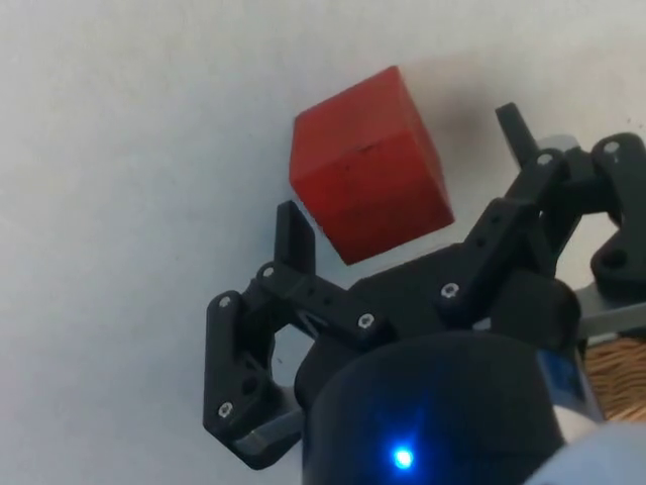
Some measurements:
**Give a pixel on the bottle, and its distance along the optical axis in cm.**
I can't spot any bottle.

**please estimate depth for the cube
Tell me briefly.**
About 22.2 centimeters from the camera.

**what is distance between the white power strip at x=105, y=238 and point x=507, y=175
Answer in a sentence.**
This image doesn't seem to have a white power strip in it.

